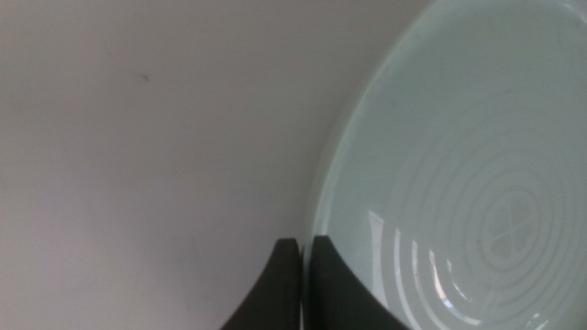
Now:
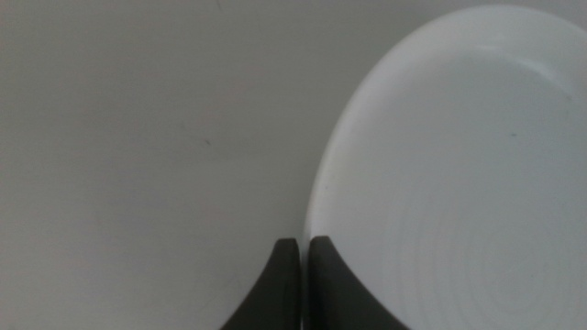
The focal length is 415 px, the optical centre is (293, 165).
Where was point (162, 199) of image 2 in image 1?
[101, 153]
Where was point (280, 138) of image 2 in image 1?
[254, 75]
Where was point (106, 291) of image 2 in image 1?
[34, 270]
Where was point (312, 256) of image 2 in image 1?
on the gripper
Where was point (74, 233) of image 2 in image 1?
out of view
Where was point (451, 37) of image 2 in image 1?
out of view
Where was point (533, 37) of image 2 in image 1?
out of view
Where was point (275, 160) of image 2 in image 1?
[248, 103]
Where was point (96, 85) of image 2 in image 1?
out of view
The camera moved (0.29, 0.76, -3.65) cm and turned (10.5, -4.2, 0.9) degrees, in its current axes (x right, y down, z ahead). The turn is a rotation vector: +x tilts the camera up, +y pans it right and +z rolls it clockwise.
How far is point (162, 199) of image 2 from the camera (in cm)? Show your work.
Same point in image 1: (101, 153)
Lens distortion: small
Without the rotation = (101, 153) rotated by (-10.5, 4.2, -0.9) degrees = (135, 232)
Parallax in y = 232 - 199 = 33 px
Pixels from centre = 232 - 165 = 67 px
Depth = (focal length · move down - pixels from centre · move ahead) / parallax = (415 · 0.76 - 67 · (-3.65)) / 33 = (315.4 - (-244.55)) / 33 = 559.95 / 33 = 17.0 cm
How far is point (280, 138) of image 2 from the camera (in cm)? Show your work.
Same point in image 1: (254, 75)
Lens distortion: small
Without the rotation = (254, 75) rotated by (-10.5, 4.2, -0.9) degrees = (284, 153)
Parallax in y = 153 - 138 = 15 px
Pixels from centre = 153 - 165 = -12 px
Depth = (focal length · move down - pixels from centre · move ahead) / parallax = (415 · 0.76 - (-12) · (-3.65)) / 15 = (315.4 - 43.8) / 15 = 271.6 / 15 = 18.1 cm
